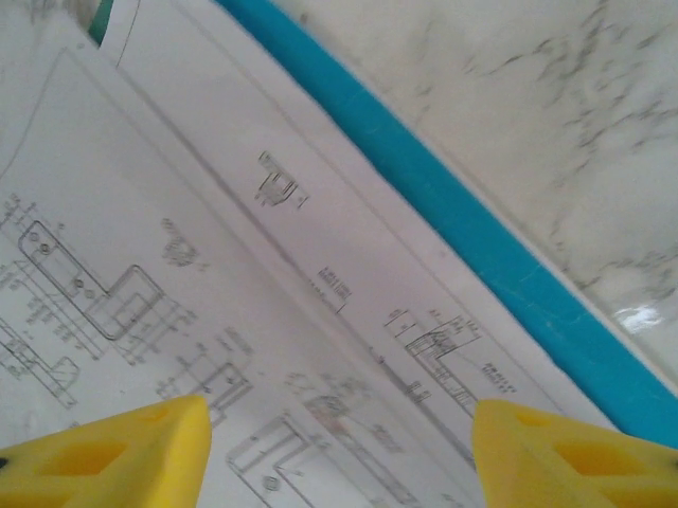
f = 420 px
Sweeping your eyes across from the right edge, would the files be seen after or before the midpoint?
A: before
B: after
B
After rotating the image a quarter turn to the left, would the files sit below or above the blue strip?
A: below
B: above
A
